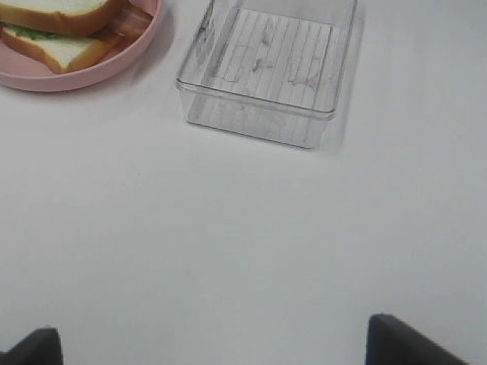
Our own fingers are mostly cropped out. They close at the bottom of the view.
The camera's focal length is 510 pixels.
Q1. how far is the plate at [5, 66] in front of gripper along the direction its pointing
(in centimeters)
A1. 40.4 cm

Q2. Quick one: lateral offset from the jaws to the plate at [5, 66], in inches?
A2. left 7.1 in

